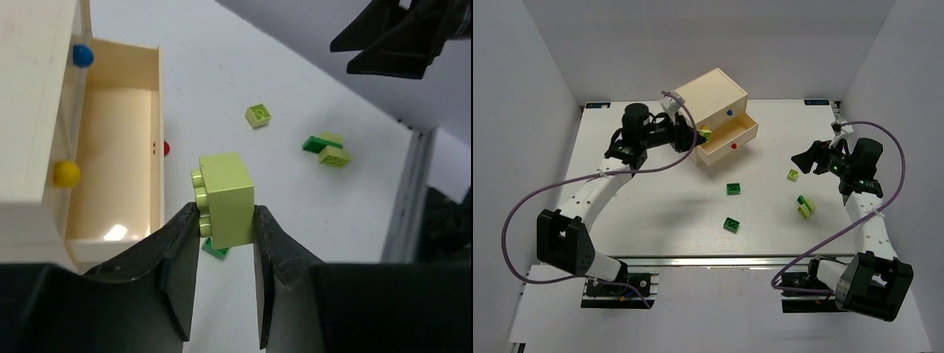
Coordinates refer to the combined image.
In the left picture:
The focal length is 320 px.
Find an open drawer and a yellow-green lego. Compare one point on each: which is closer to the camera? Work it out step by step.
Open drawer: pixel (119, 140), depth: about 36.5 cm
Yellow-green lego: pixel (225, 199), depth: about 13.1 cm
Compare the depths: 13.1 < 36.5
Closer: yellow-green lego
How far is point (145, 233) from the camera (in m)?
0.330
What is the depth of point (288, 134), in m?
0.572
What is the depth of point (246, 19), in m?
0.743
